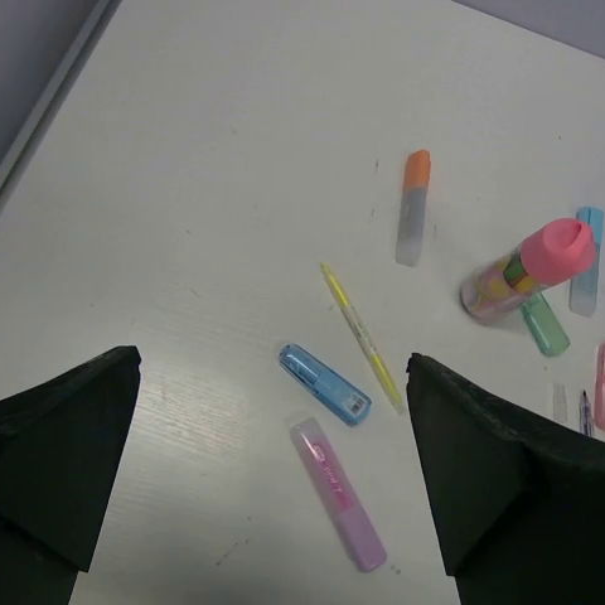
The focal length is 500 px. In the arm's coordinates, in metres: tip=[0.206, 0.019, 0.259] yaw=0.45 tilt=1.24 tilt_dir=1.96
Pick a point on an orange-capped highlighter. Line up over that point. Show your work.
Orange-capped highlighter: at (417, 167)
Spot straight below the gripper: (222, 439)
Error right in the image ≈ 0.170 m
Error up in the image ≈ 0.256 m
Image right, in the arm's axes = (cos(yaw), sin(yaw)) = (cos(0.45), sin(0.45)) = (0.900, 0.435)
Image up, in the arm's axes = (-sin(yaw), cos(yaw)) = (-0.435, 0.900)
Move = error right * image right + error up * image up = 0.170 * (0.900, 0.435) + 0.256 * (-0.435, 0.900) = (0.042, 0.304) m
New position = tip + move = (0.206, 0.019) + (0.042, 0.304) = (0.248, 0.323) m
Length of the move = sqrt(0.042^2 + 0.304^2) = 0.307 m
Lined up to begin with (within 0.02 m)? 0.307 >= 0.02, so no
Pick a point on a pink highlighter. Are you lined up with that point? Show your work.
Pink highlighter: at (347, 513)
Spot straight below the gripper: (222, 439)
Error right in the image ≈ 0.095 m
Error up in the image ≈ -0.052 m
Image right, in the arm's axes = (cos(yaw), sin(yaw)) = (cos(0.45), sin(0.45)) = (0.900, 0.435)
Image up, in the arm's axes = (-sin(yaw), cos(yaw)) = (-0.435, 0.900)
Move = error right * image right + error up * image up = 0.095 * (0.900, 0.435) + (-0.052) * (-0.435, 0.900) = (0.108, -0.005) m
New position = tip + move = (0.206, 0.019) + (0.108, -0.005) = (0.314, 0.014) m
Length of the move = sqrt(0.108^2 + (-0.005)^2) = 0.108 m
Lined up (within 0.02 m)? 0.108 >= 0.02, so no
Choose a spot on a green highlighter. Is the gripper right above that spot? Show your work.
Green highlighter: at (551, 339)
Spot straight below the gripper: (222, 439)
Error right in the image ≈ 0.291 m
Error up in the image ≈ 0.094 m
Image right, in the arm's axes = (cos(yaw), sin(yaw)) = (cos(0.45), sin(0.45)) = (0.900, 0.435)
Image up, in the arm's axes = (-sin(yaw), cos(yaw)) = (-0.435, 0.900)
Move = error right * image right + error up * image up = 0.291 * (0.900, 0.435) + 0.094 * (-0.435, 0.900) = (0.221, 0.211) m
New position = tip + move = (0.206, 0.019) + (0.221, 0.211) = (0.427, 0.230) m
Length of the move = sqrt(0.221^2 + 0.211^2) = 0.306 m
Lined up (within 0.02 m)? 0.306 >= 0.02, so no
